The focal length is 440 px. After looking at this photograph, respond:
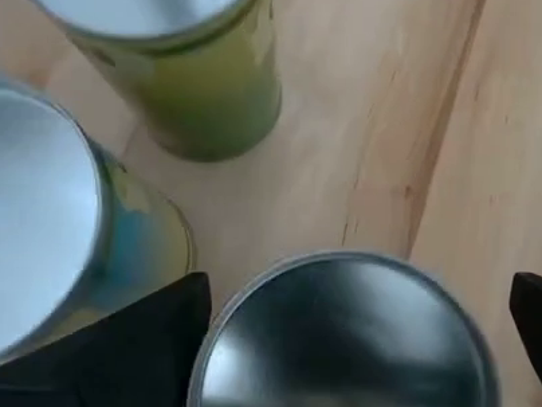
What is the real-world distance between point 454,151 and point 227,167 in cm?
10.8

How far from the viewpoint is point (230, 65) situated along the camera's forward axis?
0.135 meters

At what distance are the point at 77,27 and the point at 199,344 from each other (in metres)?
0.082

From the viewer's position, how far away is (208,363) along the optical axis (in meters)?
0.093

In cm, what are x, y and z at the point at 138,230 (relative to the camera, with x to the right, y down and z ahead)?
(-3.6, 0.8, 12.8)

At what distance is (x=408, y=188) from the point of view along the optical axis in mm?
198

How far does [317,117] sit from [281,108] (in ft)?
0.058

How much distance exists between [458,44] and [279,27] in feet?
0.299

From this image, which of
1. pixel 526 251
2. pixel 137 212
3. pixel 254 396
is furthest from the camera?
pixel 526 251

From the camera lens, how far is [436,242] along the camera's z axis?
0.630ft

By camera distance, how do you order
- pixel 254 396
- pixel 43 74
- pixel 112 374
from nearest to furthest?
pixel 112 374 → pixel 254 396 → pixel 43 74

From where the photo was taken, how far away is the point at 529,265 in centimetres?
18.7

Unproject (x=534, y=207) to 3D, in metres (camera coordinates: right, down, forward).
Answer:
(0.126, 0.002, 0.193)

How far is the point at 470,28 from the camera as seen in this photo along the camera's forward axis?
0.215m

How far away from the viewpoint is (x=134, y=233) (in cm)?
12.4

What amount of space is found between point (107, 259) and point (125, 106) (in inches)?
4.82

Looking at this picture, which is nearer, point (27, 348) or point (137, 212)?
point (27, 348)

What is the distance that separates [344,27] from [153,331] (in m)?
0.187

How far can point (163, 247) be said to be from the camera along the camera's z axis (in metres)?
0.153

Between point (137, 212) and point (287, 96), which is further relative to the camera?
point (287, 96)

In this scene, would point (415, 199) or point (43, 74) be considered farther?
point (43, 74)

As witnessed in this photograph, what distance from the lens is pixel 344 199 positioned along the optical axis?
0.653 ft

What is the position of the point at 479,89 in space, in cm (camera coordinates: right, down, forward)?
(10.4, -5.7, 20.7)
